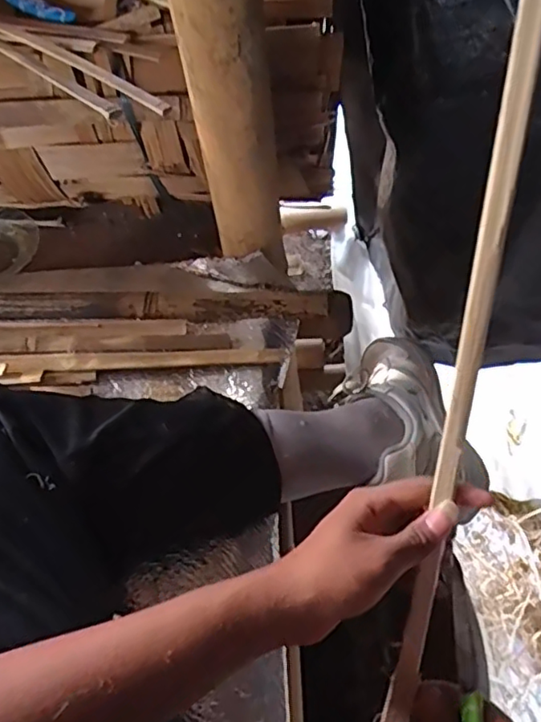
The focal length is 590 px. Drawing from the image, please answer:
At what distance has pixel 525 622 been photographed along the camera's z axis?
1.055 metres

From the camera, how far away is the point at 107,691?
35.9 cm

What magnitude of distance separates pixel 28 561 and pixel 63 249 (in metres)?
0.554

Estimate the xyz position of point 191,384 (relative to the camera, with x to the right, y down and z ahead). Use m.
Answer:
(-0.093, 0.027, 0.699)

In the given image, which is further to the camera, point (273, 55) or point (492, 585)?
point (492, 585)

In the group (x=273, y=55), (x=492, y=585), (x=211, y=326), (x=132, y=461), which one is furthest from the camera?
(x=492, y=585)

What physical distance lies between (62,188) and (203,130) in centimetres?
24.0

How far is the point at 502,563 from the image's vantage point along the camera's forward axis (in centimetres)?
112.8

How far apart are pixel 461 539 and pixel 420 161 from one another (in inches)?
27.31

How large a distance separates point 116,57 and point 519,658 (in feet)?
3.516

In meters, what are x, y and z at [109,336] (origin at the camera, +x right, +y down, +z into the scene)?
(-0.194, -0.029, 0.712)

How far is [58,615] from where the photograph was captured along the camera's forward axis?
17.90 inches

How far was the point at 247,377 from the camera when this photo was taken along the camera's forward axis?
69.4cm

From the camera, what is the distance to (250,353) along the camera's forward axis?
69.8 cm

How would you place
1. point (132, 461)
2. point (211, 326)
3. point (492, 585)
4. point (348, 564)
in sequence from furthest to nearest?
1. point (492, 585)
2. point (211, 326)
3. point (132, 461)
4. point (348, 564)

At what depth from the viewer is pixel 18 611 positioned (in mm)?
442

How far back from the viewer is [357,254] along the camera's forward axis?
1.435 metres

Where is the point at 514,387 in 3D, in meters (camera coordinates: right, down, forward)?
(0.544, 0.058, 1.334)

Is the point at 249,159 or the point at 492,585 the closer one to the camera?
the point at 249,159

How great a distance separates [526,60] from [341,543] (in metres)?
0.316

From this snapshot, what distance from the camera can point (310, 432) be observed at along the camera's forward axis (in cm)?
60.2

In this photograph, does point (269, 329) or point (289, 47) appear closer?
point (289, 47)

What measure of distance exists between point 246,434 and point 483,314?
11.40 inches
